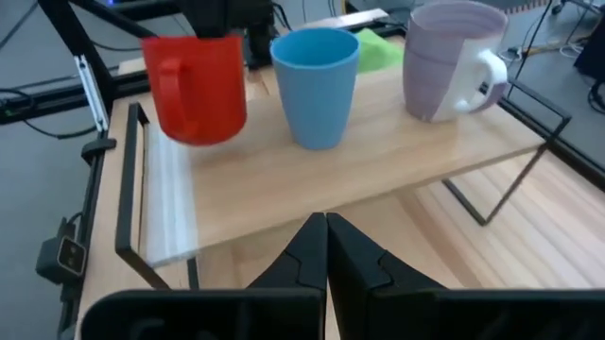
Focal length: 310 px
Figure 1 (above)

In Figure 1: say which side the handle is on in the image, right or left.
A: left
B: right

B

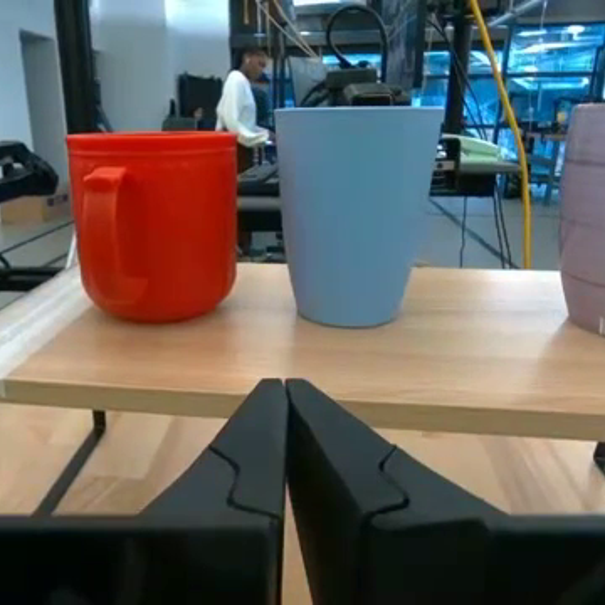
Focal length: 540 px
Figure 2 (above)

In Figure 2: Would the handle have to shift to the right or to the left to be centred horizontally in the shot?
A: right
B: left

A

